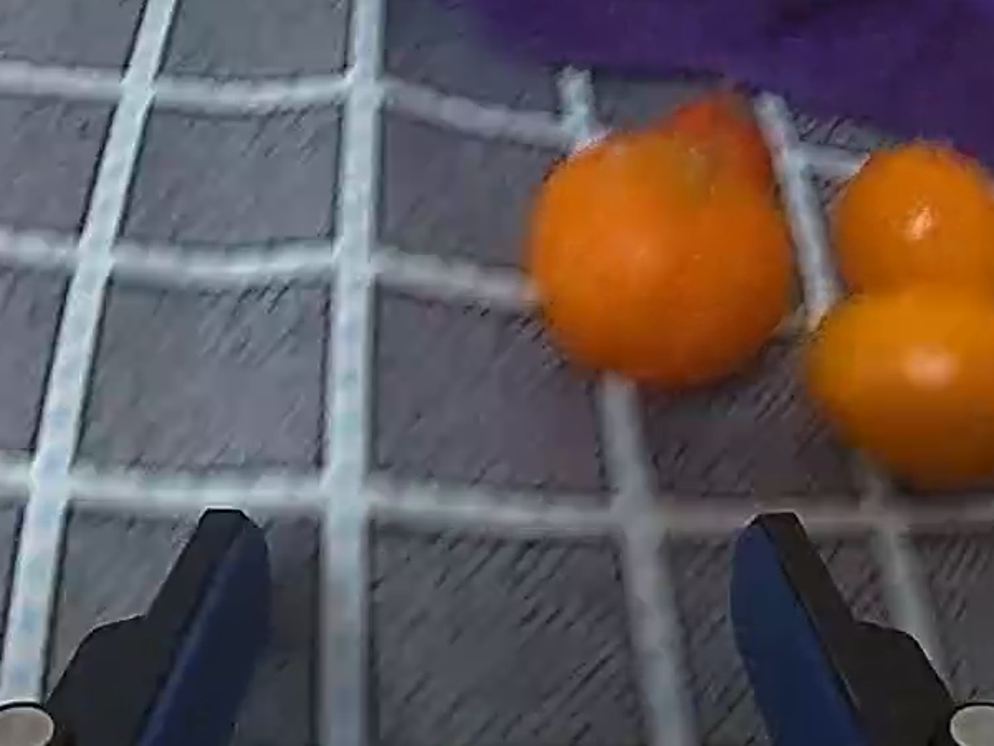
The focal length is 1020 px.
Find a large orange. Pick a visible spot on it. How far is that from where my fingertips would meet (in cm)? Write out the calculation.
Where the fingertips would meet: pixel (498, 536), depth ≈ 13.1 cm
Large orange: pixel (659, 255), depth ≈ 14.4 cm
Forward = object depth - fingertip depth = 14.4 - 13.1 = 1.3 cm
Right of the fingertips ≈ 2.3 cm
Down from the fingertips ≈ -3.7 cm
Total distance = sqrt(forward^2 + right^2 + down^2) = sqrt(1.3^2 + 2.3^2 + (-3.7)^2) = 4.5 cm
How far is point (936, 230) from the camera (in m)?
0.162
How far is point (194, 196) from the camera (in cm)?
16.4
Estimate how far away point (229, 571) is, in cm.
10.1
